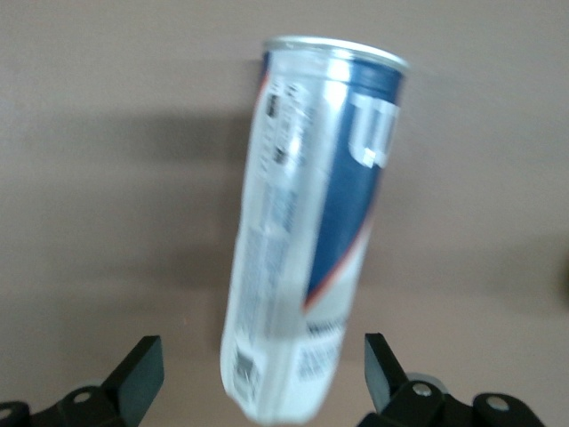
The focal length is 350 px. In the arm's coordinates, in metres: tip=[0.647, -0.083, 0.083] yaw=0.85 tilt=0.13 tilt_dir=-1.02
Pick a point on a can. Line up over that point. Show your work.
Can: at (311, 231)
Spot straight below the gripper: (265, 328)
Error right in the picture ≈ 0.023 m
Error up in the picture ≈ 0.051 m
Picture right, in the arm's axes = (cos(yaw), sin(yaw)) = (cos(0.85), sin(0.85)) = (0.660, 0.751)
Picture up, in the arm's axes = (-sin(yaw), cos(yaw)) = (-0.751, 0.660)
Move = error right · picture right + error up · picture up = 0.023 · (0.660, 0.751) + 0.051 · (-0.751, 0.660) = (-0.023, 0.051) m
New position = tip + move = (0.647, -0.083) + (-0.023, 0.051) = (0.624, -0.032) m
Length of the move = √((-0.023)² + 0.051²) = 0.056 m
Lined up before moving (within 0.02 m)? 0.056 ≥ 0.02, so no
